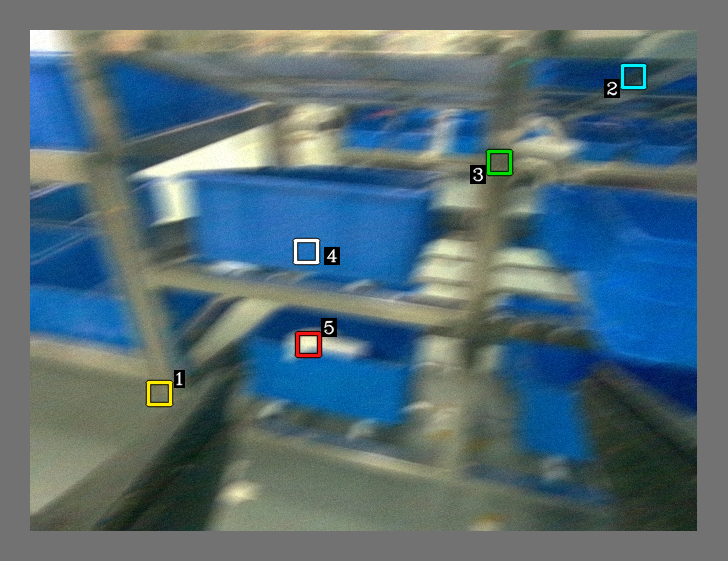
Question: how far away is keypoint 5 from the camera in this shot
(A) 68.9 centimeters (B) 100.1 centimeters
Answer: B

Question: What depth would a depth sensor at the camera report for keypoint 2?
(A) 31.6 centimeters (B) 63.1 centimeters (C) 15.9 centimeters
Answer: B

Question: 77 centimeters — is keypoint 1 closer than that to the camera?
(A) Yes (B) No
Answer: B

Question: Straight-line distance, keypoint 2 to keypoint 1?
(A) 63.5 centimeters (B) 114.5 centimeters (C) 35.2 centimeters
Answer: B

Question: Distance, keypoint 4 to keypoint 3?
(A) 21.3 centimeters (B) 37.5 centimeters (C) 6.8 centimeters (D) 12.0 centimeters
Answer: B

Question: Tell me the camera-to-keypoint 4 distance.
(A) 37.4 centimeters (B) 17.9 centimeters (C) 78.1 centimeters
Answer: C

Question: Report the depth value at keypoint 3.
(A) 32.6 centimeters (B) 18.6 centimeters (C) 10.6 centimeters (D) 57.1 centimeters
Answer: D

